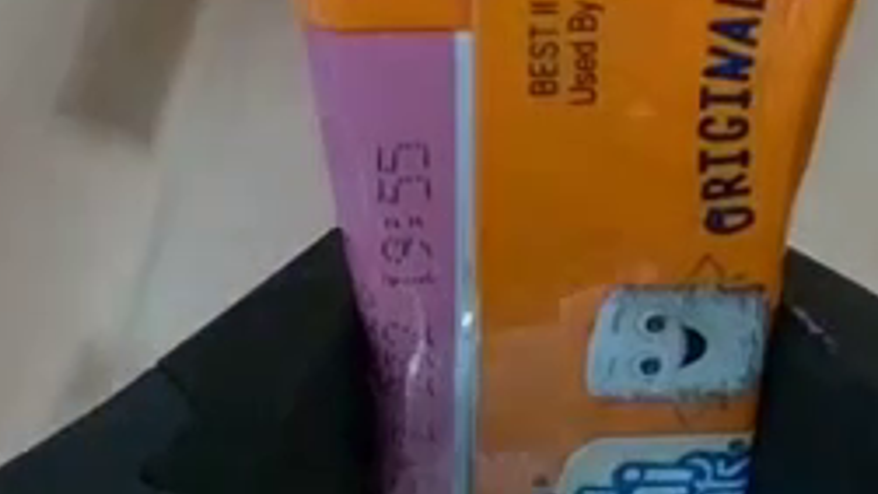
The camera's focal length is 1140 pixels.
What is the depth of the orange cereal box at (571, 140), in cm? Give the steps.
Actual size: about 3.5 cm
Opposite edges: (330, 164), (818, 116)
Size in pixels = sqrt((818 - 330)^2 + (164 - 116)^2) = 490 px
Distance = focal length * actual size / size in pixels = 1140 * 3.5 / 490 = 8.1 cm
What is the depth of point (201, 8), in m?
0.206
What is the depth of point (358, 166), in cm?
8.1
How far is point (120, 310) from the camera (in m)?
0.219
